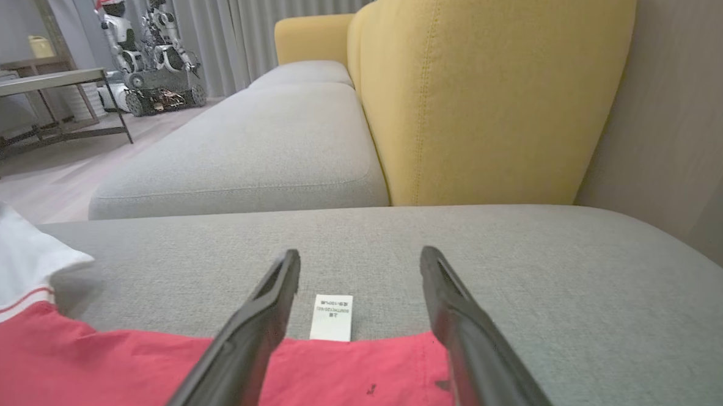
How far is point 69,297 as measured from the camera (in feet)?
0.749

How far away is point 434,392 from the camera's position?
0.145 m

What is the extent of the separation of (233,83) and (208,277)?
366.1cm

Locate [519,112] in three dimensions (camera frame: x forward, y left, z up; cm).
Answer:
(42.8, -21.7, 12.4)

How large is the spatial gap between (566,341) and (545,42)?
36.5 cm

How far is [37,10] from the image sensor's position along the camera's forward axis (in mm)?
2428

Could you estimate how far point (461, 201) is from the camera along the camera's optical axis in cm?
49.5

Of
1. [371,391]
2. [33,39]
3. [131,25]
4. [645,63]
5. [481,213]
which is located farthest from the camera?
[131,25]

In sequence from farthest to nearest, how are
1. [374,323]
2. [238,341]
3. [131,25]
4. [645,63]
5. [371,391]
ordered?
[131,25], [645,63], [374,323], [371,391], [238,341]

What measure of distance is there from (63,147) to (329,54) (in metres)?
2.039

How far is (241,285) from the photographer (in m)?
0.235

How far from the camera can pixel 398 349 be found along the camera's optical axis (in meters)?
0.172

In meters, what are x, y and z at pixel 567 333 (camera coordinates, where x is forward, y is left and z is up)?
(0.194, -0.139, -0.087)

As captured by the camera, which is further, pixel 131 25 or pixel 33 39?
pixel 131 25

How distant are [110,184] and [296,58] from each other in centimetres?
237.4

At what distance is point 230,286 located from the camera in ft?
0.768

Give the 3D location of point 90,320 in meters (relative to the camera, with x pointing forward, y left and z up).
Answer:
(0.205, 0.201, -0.086)

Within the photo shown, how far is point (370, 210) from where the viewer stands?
1.214 feet

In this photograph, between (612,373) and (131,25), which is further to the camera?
(131,25)

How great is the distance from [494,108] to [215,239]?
1.277 ft

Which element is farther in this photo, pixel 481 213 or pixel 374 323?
pixel 481 213

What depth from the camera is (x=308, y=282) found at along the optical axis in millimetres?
238

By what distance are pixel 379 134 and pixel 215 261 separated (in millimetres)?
521
